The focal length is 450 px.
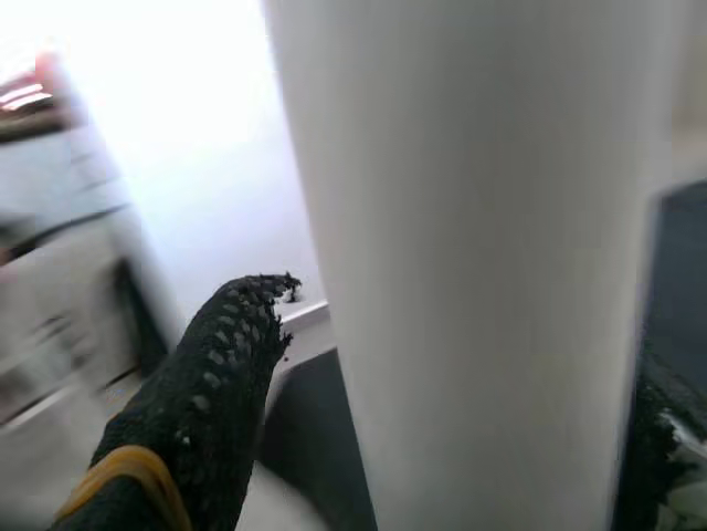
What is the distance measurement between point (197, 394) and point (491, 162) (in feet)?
0.161

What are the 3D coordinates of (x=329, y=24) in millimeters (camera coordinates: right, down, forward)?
(-2, -19, 35)

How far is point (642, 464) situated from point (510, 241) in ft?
0.133

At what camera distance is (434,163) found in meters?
0.035

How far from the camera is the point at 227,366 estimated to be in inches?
2.60

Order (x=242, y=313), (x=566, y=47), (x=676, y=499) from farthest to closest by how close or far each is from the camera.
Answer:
1. (x=242, y=313)
2. (x=676, y=499)
3. (x=566, y=47)

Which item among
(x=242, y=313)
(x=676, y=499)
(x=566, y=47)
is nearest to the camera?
(x=566, y=47)

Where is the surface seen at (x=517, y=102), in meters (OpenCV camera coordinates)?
(0.012, -0.012, 0.033)

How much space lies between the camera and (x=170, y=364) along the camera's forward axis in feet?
0.212

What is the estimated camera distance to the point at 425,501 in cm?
5.9

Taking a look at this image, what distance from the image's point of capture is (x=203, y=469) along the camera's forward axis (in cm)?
5.8

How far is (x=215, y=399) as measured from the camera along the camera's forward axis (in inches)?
2.43

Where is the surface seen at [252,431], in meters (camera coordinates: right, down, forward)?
(-0.016, 0.026, 0.068)

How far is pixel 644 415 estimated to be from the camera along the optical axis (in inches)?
2.20

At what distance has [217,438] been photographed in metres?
0.060

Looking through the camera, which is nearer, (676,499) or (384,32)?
(384,32)

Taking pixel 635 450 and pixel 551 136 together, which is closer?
pixel 551 136

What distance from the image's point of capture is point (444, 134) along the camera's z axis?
34mm

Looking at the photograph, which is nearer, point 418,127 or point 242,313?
point 418,127

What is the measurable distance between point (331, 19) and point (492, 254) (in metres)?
0.023
